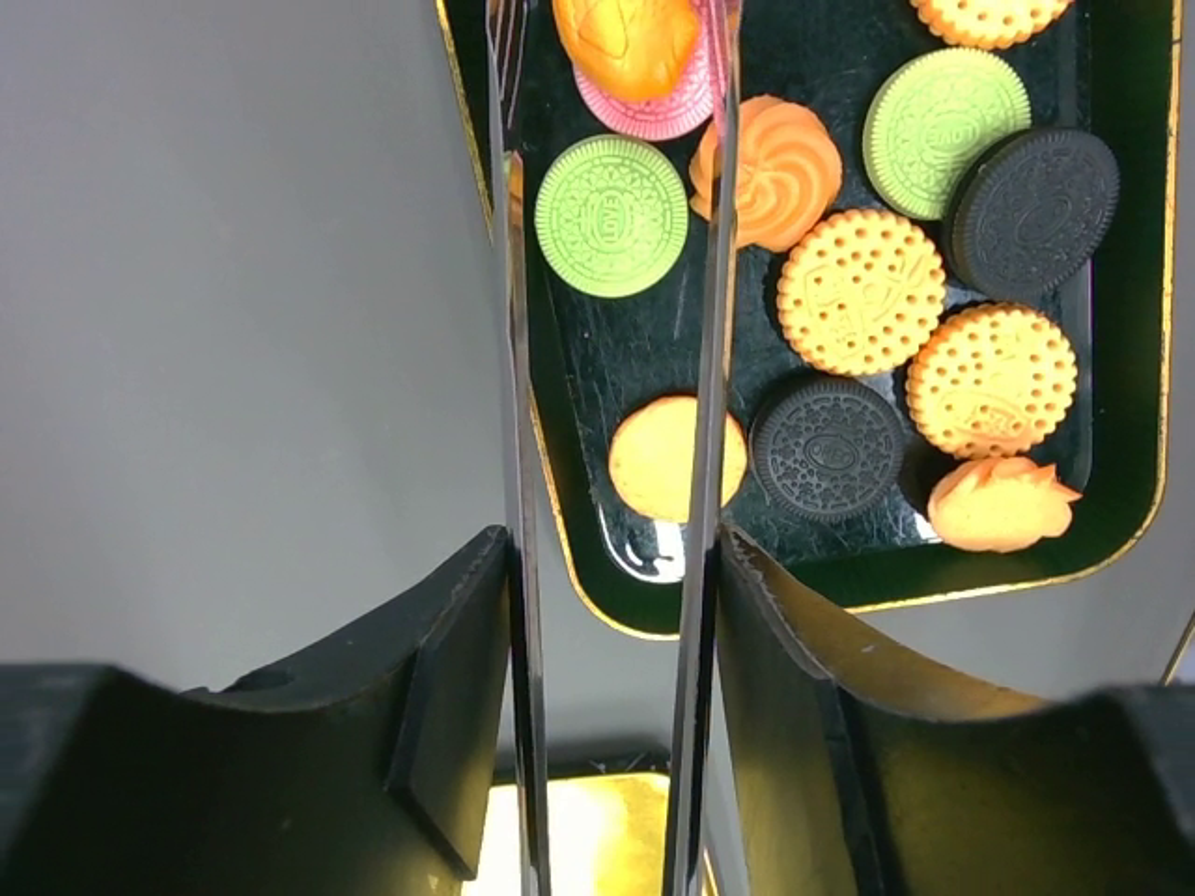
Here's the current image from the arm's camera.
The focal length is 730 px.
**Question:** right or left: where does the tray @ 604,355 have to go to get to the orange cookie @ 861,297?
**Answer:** right

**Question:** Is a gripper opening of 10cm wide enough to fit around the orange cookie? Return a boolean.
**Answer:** True

